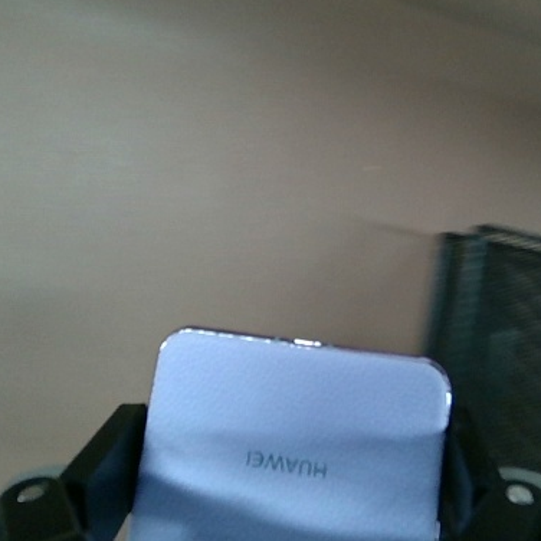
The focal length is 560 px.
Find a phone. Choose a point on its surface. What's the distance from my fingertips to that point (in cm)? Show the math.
Where the fingertips would meet: at (297, 425), depth ≈ 16.4 cm
Phone: at (294, 451), depth ≈ 13.4 cm
Forward = object depth - fingertip depth = 13.4 - 16.4 = -3.0 cm
Right of the fingertips ≈ 0.1 cm
Down from the fingertips ≈ -0.4 cm
Total distance = sqrt(forward^2 + right^2 + down^2) = sqrt((-3.0)^2 + 0.1^2 + (-0.4)^2) = 3.0 cm
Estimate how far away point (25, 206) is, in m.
0.334
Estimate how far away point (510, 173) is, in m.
0.373
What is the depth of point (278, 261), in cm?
34.9
